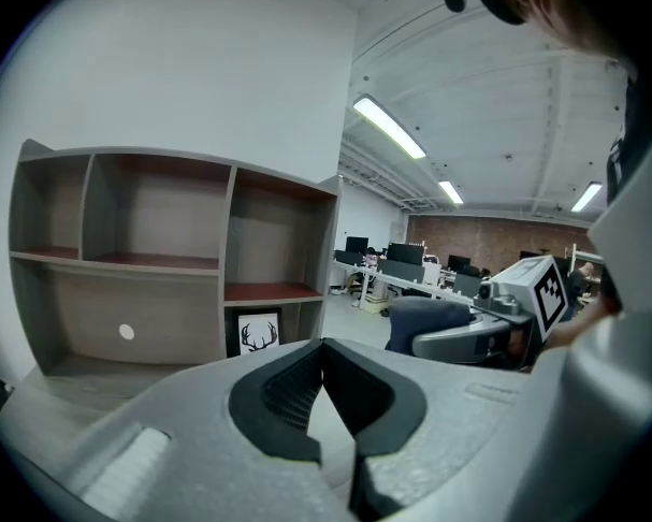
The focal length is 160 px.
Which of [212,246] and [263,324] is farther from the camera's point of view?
[263,324]

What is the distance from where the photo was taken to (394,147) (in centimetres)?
234.9

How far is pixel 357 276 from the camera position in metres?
3.77

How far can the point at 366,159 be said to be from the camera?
279.3cm

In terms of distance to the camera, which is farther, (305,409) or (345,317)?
(345,317)

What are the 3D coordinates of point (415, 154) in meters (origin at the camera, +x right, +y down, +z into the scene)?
(1.197, -1.435, 1.783)

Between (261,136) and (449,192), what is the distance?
3.92 metres

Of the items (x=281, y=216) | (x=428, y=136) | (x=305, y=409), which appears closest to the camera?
(x=305, y=409)

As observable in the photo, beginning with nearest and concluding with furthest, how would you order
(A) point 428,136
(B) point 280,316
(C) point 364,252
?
(B) point 280,316
(A) point 428,136
(C) point 364,252

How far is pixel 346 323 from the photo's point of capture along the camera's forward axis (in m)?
2.39

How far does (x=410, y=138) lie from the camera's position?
1489 mm

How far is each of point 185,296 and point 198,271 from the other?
176 mm

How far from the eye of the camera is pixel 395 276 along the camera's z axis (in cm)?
249.4

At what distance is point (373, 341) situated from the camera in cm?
198.6

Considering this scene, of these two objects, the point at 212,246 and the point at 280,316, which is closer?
the point at 212,246

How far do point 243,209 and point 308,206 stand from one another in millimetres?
203

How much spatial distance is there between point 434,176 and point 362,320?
10.398 ft

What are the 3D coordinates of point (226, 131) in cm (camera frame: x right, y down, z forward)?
(-27.6, -35.8, 33.4)

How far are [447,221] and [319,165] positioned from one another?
18.343ft

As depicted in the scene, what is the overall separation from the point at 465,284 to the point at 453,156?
2.22 metres

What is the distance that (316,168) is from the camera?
1.669ft

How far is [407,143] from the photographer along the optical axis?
1600mm

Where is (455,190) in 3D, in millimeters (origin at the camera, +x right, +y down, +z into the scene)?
(2724, -1472, 2708)
